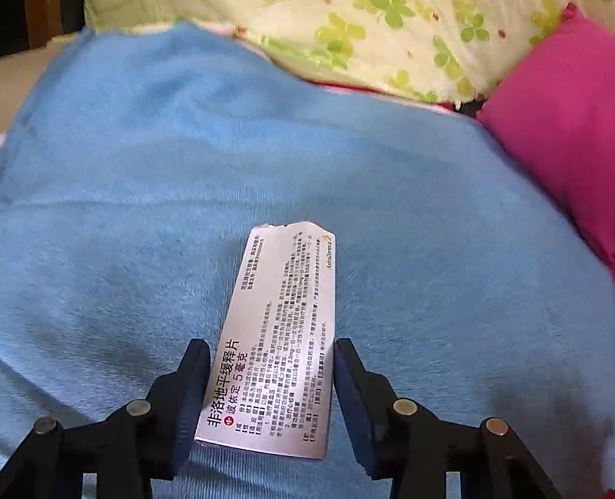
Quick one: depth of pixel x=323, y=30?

0.484 m

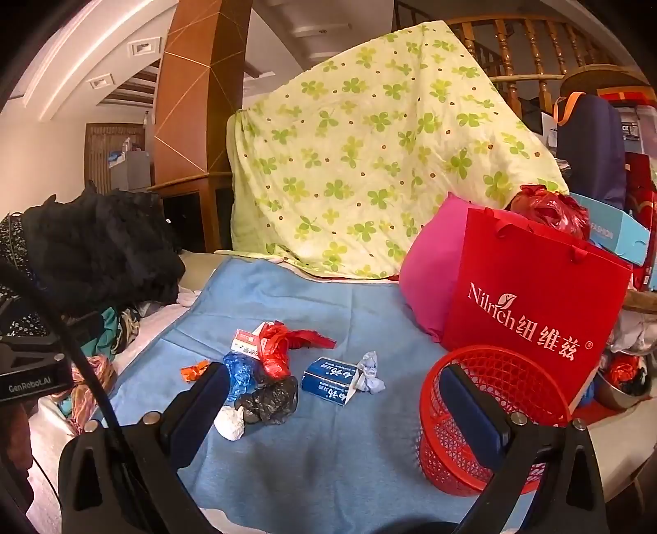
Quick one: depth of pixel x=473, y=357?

0.334 m

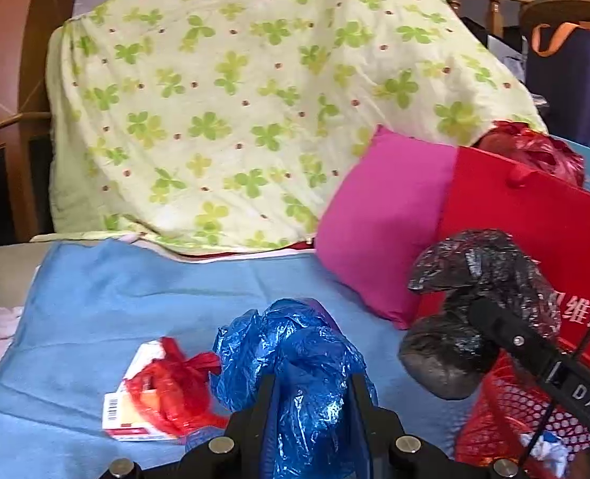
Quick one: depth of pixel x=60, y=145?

0.824 m

